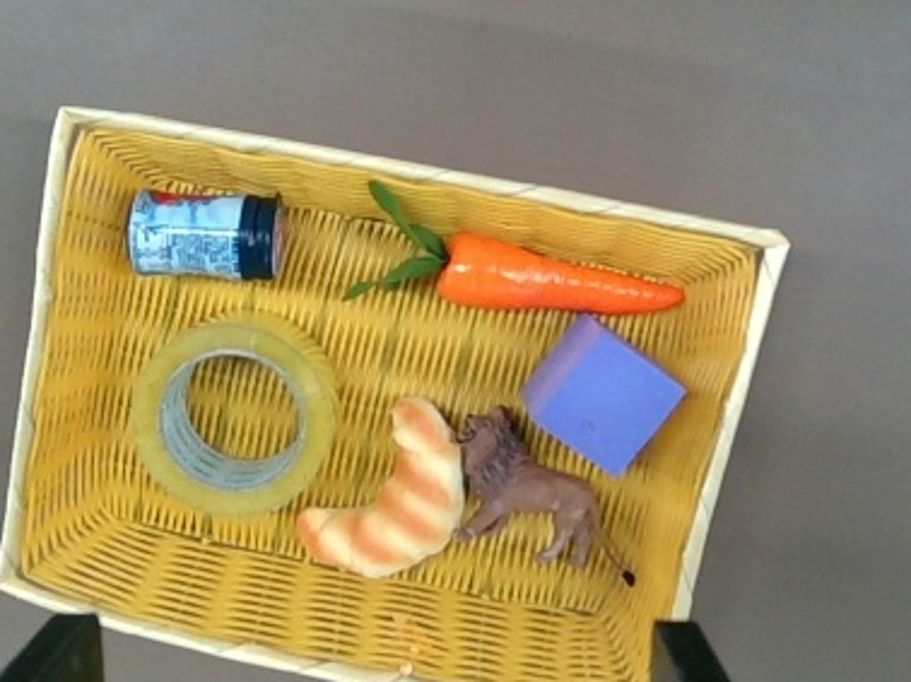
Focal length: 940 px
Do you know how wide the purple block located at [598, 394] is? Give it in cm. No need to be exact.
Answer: 7 cm
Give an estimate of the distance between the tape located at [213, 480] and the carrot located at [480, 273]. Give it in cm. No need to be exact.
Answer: 19 cm
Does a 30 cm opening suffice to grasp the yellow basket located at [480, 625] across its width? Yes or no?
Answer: No
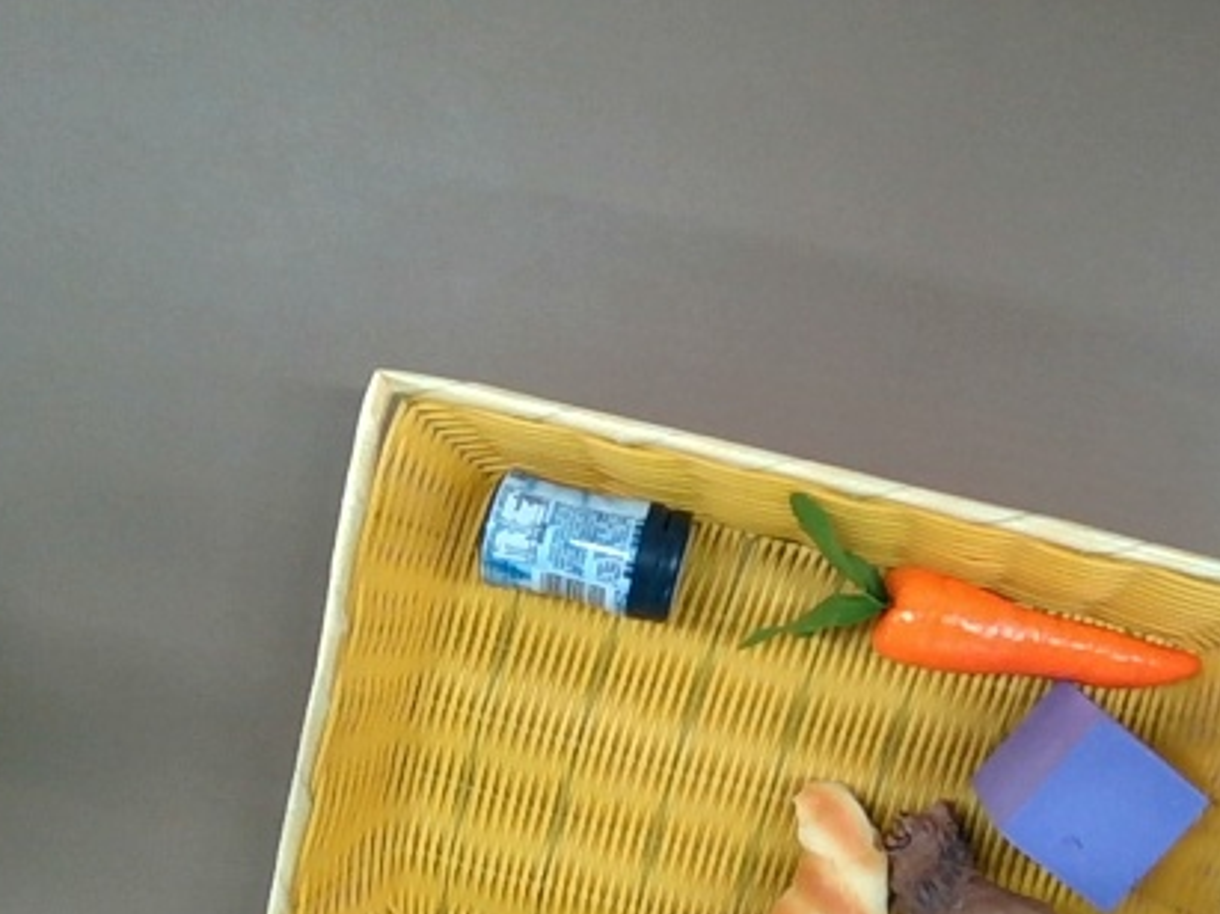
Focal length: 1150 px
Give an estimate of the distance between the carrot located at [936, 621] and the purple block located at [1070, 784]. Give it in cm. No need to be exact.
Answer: 8 cm
